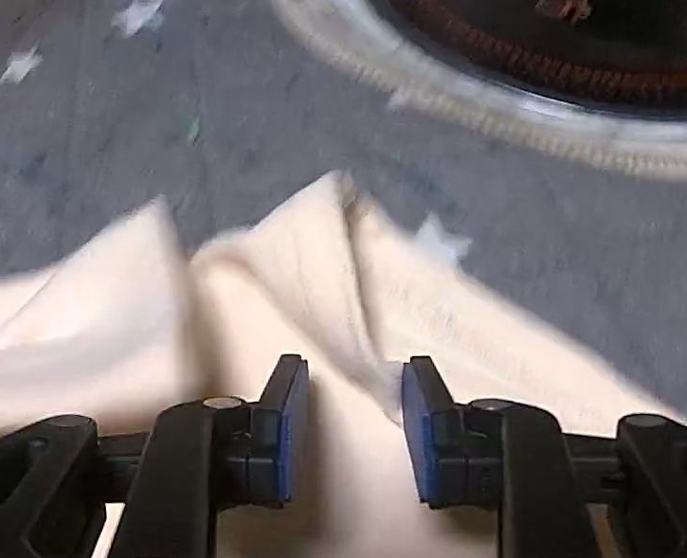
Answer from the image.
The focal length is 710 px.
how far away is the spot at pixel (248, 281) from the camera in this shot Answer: 170 mm
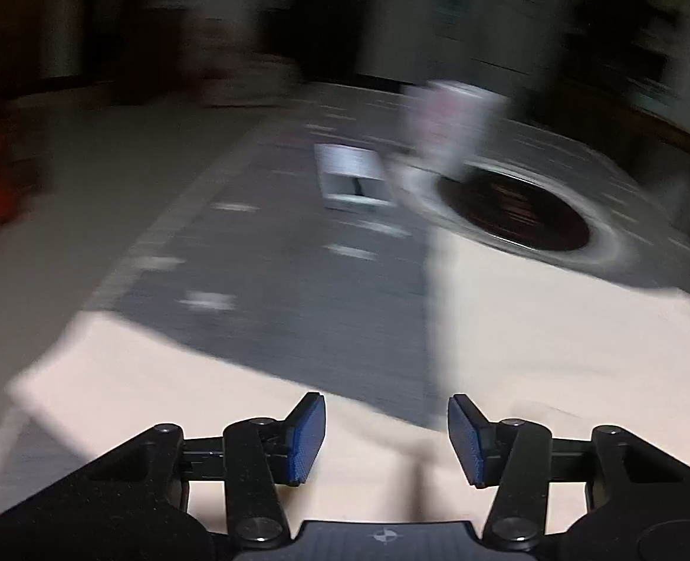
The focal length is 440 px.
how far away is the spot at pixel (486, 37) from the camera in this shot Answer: 3933 mm
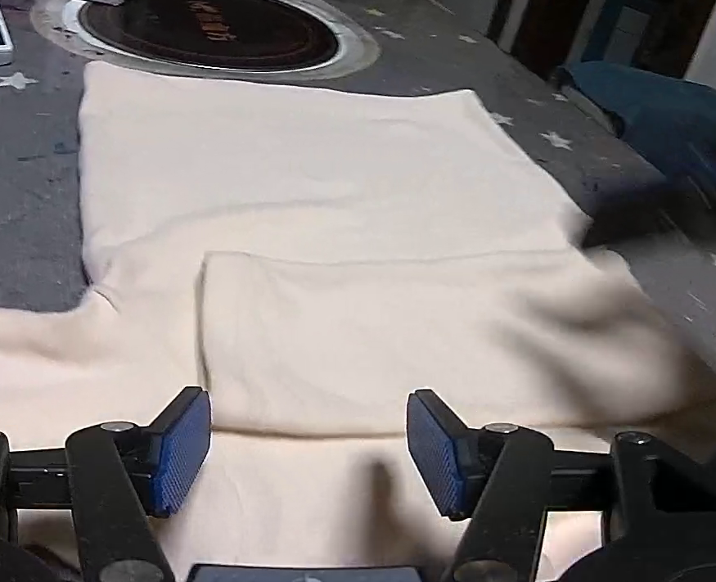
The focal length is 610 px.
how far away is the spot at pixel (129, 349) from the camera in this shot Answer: 193 mm
